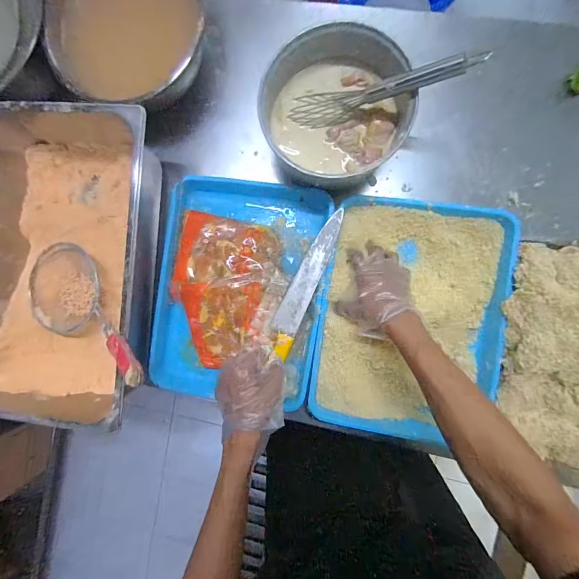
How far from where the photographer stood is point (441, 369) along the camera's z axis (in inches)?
17.17

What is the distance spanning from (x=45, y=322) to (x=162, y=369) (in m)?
0.258

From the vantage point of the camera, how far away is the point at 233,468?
16.05 inches

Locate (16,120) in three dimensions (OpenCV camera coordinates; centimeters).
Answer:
(-49.6, -30.7, 54.7)

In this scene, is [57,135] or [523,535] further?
[57,135]

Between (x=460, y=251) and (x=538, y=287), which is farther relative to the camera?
(x=460, y=251)

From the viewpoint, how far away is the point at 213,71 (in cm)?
64.0

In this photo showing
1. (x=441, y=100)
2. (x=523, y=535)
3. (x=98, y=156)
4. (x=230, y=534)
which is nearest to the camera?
(x=523, y=535)

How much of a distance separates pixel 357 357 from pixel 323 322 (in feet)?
0.292

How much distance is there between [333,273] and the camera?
59.0cm

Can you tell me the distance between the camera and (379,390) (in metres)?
0.596

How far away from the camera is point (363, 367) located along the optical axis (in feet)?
1.949

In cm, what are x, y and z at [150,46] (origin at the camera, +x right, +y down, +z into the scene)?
(-25.1, -43.5, 56.3)

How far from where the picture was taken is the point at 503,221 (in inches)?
22.56

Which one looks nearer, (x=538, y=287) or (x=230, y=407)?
(x=230, y=407)

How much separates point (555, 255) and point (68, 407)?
2.936 feet

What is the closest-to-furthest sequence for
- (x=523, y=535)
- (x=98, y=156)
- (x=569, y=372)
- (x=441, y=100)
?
1. (x=523, y=535)
2. (x=569, y=372)
3. (x=98, y=156)
4. (x=441, y=100)

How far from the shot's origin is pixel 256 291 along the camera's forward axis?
0.596 m

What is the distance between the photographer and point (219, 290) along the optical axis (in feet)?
1.922

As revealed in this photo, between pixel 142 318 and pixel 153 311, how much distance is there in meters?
0.026

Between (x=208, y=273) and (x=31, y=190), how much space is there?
15.42 inches

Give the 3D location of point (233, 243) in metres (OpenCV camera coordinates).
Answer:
(-0.108, -0.087, 0.606)

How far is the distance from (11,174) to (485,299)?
891mm
